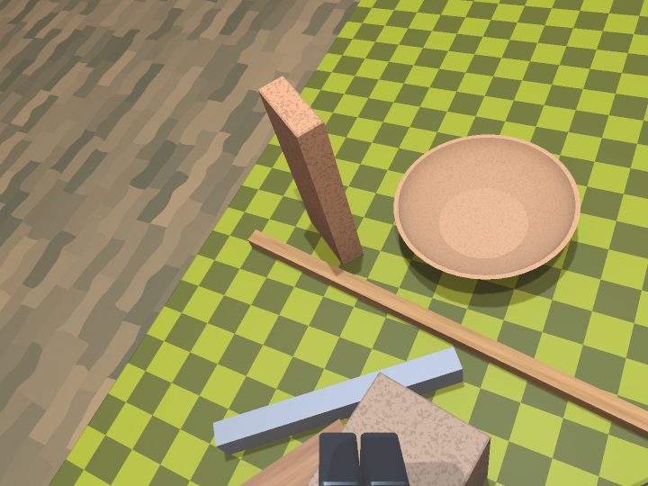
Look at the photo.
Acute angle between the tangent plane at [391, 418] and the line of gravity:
90°
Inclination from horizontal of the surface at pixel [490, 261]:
32°
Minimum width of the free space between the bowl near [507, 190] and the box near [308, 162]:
23 mm
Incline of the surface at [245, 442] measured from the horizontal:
89°
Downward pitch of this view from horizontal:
54°
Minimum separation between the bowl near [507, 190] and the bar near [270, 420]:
37 mm
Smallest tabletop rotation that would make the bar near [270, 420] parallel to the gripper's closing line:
13°
